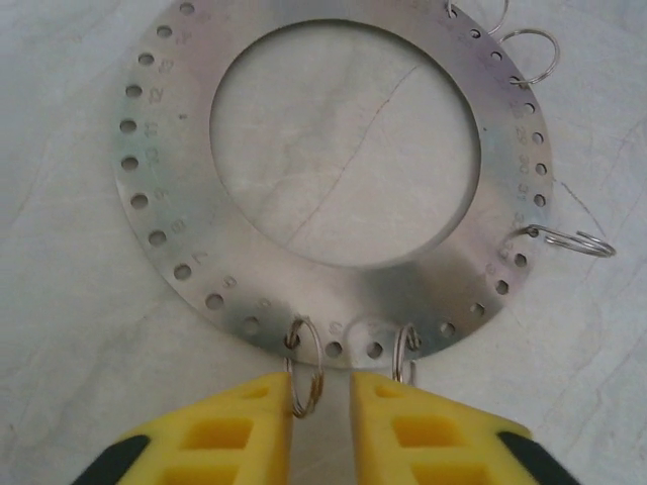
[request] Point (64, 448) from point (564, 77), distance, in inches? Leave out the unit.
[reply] 7.9
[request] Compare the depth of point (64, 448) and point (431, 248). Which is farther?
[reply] point (431, 248)
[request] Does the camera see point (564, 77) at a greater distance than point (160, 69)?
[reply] yes
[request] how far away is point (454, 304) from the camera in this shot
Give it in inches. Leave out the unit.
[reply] 4.7
